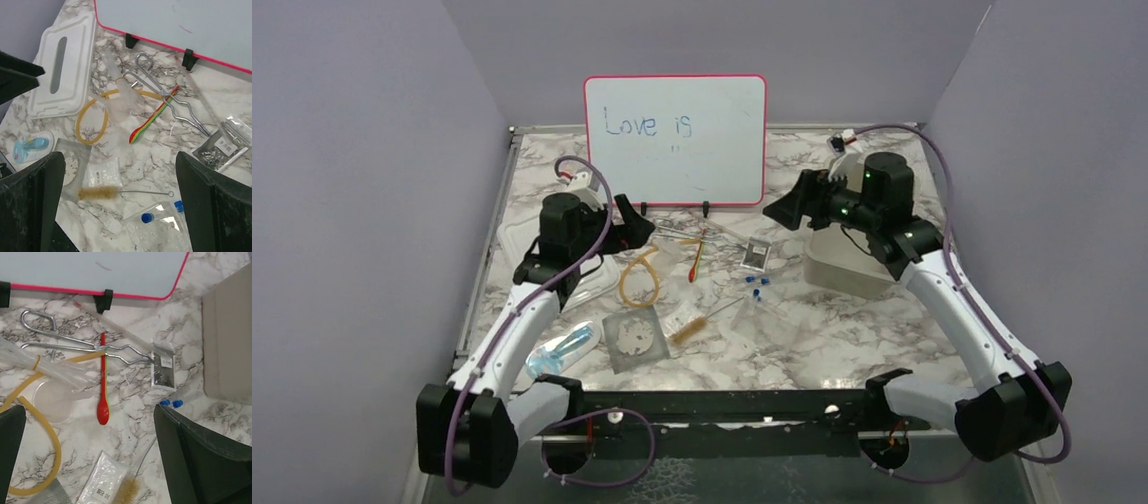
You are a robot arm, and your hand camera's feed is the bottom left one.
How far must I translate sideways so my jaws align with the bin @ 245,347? Close to 10.5 in right.
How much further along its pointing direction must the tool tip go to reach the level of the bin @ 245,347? I'd say 8.9 in.
